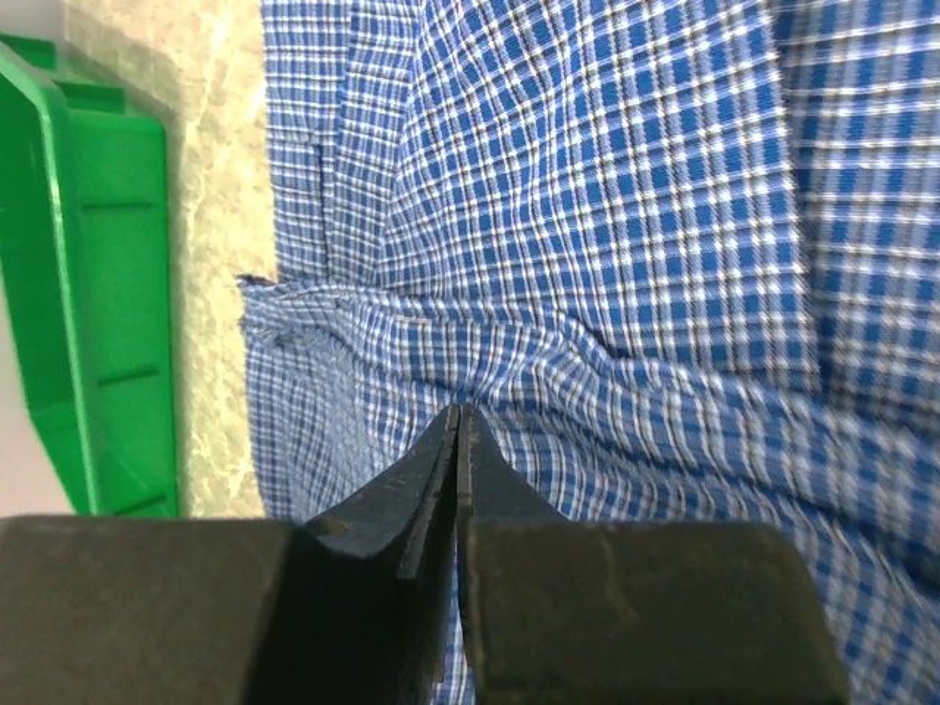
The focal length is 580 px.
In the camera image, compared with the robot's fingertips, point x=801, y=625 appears lower.
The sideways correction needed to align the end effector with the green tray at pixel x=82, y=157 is 21.7cm left.
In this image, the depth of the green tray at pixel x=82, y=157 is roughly 31.5cm.
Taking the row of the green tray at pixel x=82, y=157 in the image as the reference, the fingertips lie below it.
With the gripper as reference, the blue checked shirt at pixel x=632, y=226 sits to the right.
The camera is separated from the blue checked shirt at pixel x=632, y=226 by 12.9cm.
